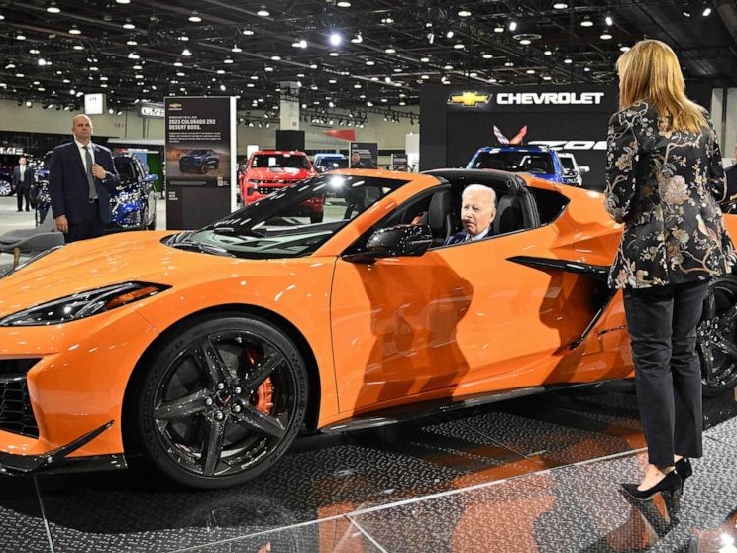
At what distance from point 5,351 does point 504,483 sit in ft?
6.03

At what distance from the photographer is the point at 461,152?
62.3 ft

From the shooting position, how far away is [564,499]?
2.94m

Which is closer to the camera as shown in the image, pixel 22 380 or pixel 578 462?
pixel 22 380

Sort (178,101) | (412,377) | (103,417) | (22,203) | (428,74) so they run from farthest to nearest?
(428,74) > (22,203) > (178,101) > (412,377) > (103,417)

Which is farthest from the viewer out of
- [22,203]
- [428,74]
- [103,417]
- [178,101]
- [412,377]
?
[428,74]

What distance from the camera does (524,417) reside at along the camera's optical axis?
3939 mm

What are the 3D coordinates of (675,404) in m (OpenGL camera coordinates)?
(1.13, -0.47, -2.94)

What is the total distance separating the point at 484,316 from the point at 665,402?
33.0 inches

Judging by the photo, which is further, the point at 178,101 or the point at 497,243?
the point at 178,101

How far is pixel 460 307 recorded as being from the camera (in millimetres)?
3323

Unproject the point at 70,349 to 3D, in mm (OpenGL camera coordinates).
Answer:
(-944, -231, -2615)

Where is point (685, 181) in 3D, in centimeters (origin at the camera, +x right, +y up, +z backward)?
(107, 32, -269)

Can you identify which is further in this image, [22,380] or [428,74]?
[428,74]

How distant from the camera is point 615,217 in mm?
2794

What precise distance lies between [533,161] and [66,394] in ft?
36.4

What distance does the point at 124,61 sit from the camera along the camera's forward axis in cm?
3020

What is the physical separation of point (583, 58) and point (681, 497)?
2701 cm

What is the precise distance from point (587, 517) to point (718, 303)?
1.80 metres

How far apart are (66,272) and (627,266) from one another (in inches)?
83.0

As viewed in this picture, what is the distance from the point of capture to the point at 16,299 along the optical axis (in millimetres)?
2974

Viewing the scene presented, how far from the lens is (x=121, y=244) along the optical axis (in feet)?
12.3

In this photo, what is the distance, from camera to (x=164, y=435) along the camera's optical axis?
2.79 meters
